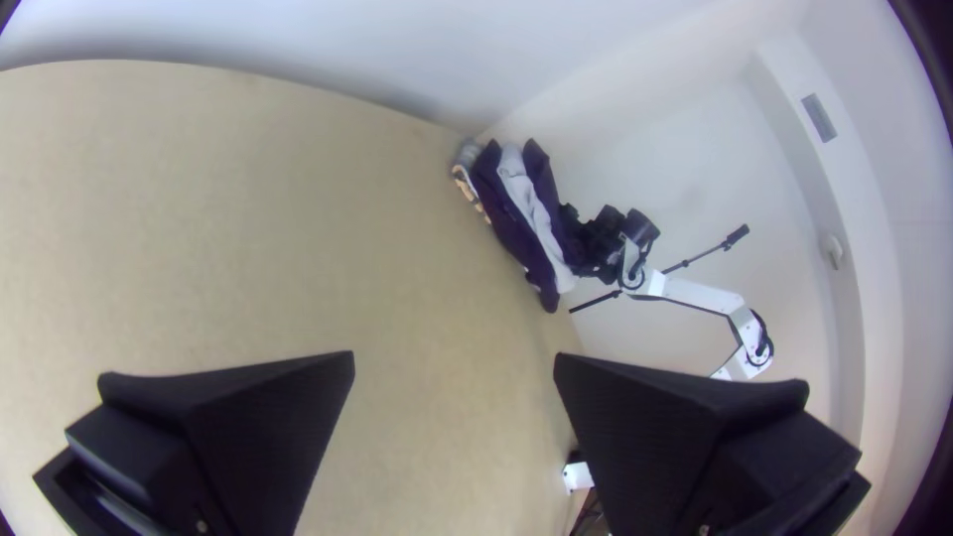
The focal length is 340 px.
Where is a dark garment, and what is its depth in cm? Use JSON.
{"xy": [511, 227], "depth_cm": 57.8}
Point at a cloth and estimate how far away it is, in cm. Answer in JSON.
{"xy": [511, 170], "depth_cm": 54.0}
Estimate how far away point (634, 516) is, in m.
0.06
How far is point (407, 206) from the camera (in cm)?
43.9
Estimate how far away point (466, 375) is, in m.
0.39
